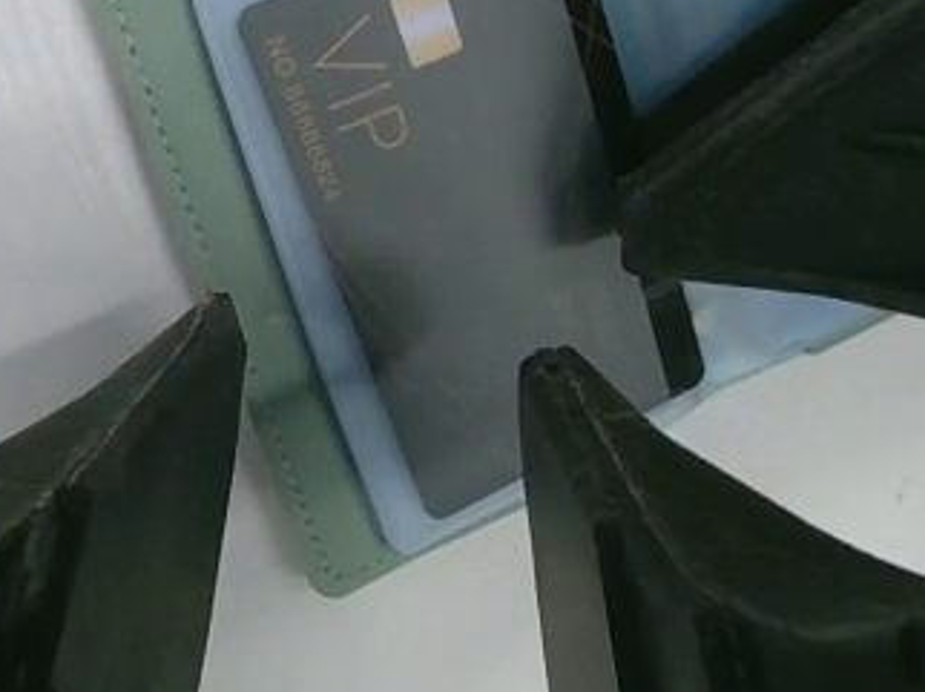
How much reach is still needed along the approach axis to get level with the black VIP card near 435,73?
46 mm.
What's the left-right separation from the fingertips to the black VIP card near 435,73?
8 mm to the right.
